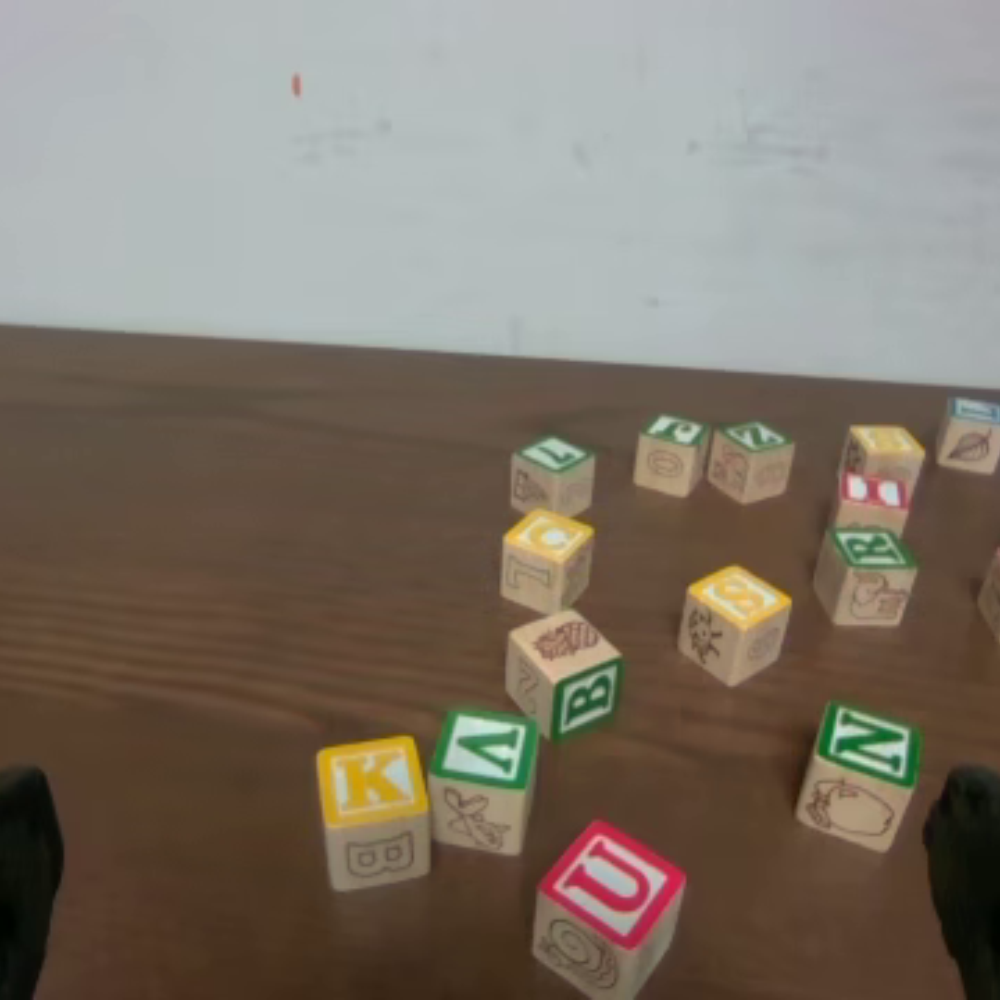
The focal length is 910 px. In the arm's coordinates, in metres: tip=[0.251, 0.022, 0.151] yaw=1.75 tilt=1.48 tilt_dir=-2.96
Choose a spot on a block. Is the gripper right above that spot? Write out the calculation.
Block: at (612, 887)
Going straight down, the gripper lands: below the image
Gap right in the image: about 0.039 m
Gap up in the image: about 0.087 m
Image right, in the arm's axes = (cos(yaw), sin(yaw)) = (cos(1.75), sin(1.75)) = (-0.178, 0.984)
Image up, in the arm's axes = (-sin(yaw), cos(yaw)) = (-0.984, -0.178)
Move = gap right * image right + gap up * image up = 0.039 * (-0.178, 0.984) + 0.087 * (-0.984, -0.178) = (-0.093, 0.023) m
New position = tip + move = (0.251, 0.022) + (-0.093, 0.023) = (0.158, 0.045) m
Length of the move = sqrt((-0.093)^2 + 0.023^2) = 0.096 m
Lined up (within 0.02 m)? 0.096 >= 0.02, so no
